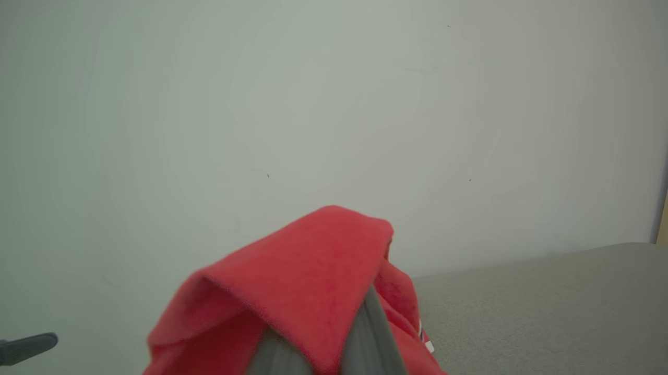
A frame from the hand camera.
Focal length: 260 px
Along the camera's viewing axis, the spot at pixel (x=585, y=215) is 29.3 inches out.
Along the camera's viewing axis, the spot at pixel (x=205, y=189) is 23.6 inches out.
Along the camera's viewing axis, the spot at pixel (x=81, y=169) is 21.7 inches out.
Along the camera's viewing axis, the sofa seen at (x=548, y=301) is 16.4 inches out.
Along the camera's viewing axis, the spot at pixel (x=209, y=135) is 22.8 inches out.
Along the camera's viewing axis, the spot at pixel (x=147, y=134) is 22.0 inches out.
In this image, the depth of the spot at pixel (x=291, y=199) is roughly 25.0 inches.
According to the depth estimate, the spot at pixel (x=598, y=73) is 26.1 inches from the camera.
